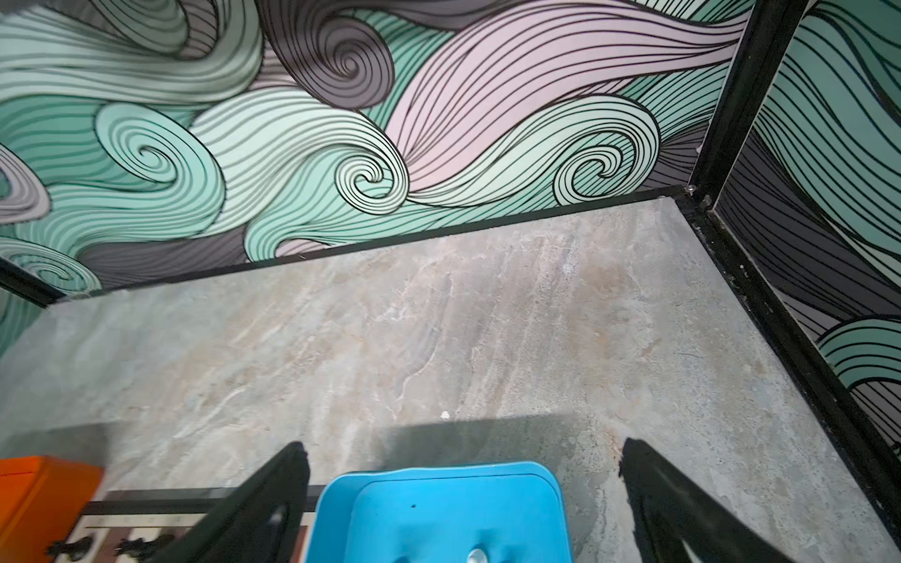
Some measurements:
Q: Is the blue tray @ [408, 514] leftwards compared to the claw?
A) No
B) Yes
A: B
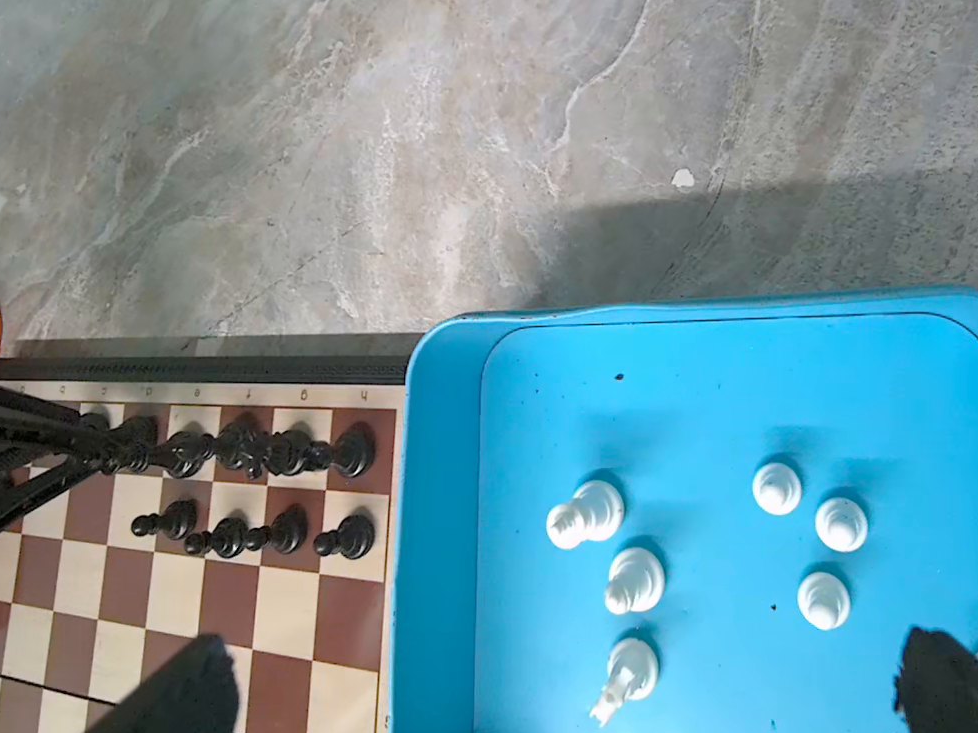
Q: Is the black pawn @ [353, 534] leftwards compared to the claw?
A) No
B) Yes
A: B
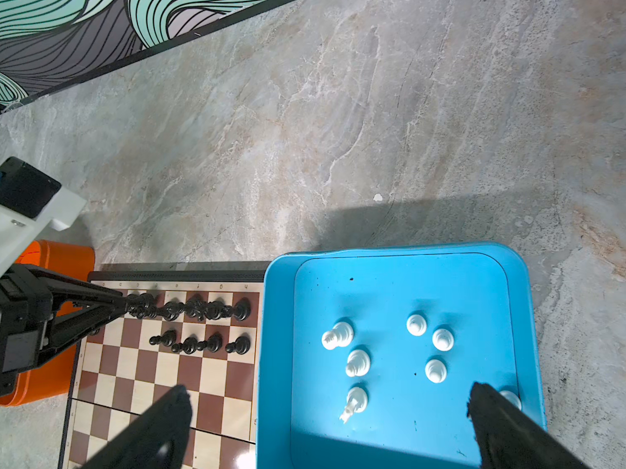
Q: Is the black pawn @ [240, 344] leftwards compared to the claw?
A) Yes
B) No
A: A
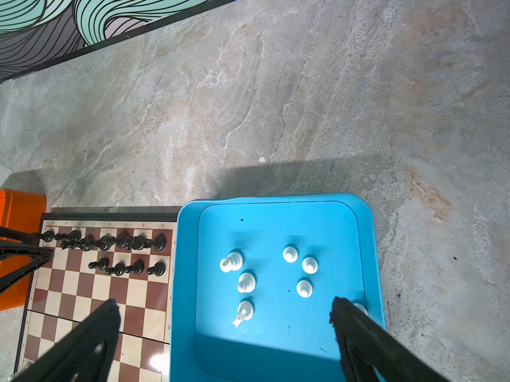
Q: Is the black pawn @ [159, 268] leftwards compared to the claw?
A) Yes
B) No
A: A
